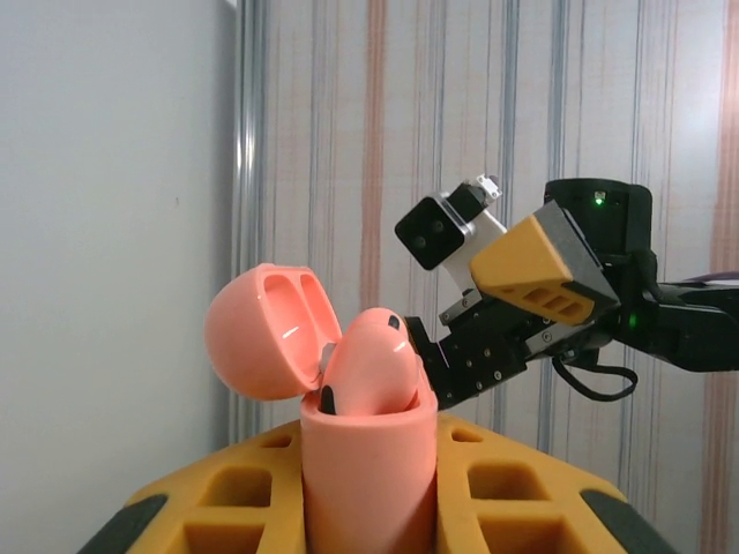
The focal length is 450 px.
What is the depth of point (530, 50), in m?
0.712
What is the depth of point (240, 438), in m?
0.881
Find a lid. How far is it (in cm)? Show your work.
Pixel: (258, 302)
Opposite edges: (248, 272), (295, 394)
Apparent size = sqrt((295 - 248)^2 + (394 - 272)^2) = 131 px
True size ≈ 2.1 cm
Distance from the camera = focal length * true size / apparent size = 450 * 2.1 / 131 = 7.2 cm
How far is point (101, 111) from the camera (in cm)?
63.5
